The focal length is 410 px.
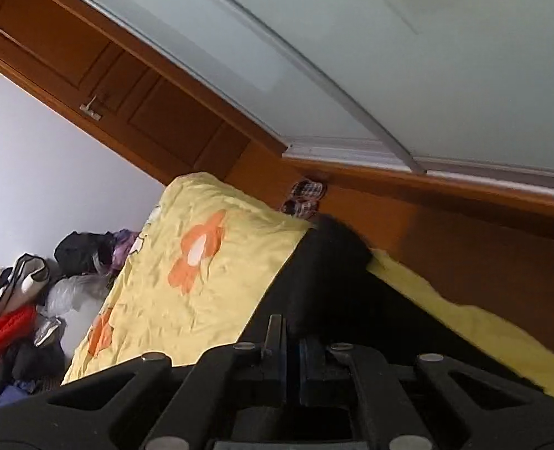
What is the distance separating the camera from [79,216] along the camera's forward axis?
2308 mm

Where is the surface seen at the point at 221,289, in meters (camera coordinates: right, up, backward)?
(-0.041, -0.047, -0.301)

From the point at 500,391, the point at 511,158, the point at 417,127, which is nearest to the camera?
the point at 500,391

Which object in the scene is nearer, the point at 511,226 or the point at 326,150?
the point at 511,226

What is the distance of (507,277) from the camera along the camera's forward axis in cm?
69.6

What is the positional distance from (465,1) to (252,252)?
0.313m

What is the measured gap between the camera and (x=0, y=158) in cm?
207.7

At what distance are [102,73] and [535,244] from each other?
2.360 meters

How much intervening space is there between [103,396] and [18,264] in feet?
8.085

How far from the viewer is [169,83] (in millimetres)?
2348

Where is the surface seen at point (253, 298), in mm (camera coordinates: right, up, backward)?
(-15, -45, -251)

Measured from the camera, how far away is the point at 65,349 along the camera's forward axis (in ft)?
5.912

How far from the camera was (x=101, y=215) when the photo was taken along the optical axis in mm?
2358

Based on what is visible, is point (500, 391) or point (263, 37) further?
point (263, 37)

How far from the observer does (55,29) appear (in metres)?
2.044

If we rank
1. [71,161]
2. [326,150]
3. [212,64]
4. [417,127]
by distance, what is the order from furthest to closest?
[71,161] > [326,150] > [212,64] > [417,127]

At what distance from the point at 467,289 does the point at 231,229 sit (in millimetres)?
608

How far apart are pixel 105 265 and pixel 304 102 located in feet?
5.332

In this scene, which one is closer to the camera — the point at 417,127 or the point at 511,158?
the point at 511,158

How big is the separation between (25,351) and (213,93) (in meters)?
1.489

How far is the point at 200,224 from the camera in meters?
0.413

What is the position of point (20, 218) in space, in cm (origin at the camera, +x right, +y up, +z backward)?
(-156.1, 4.0, -217.0)

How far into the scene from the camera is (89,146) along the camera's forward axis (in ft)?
7.486
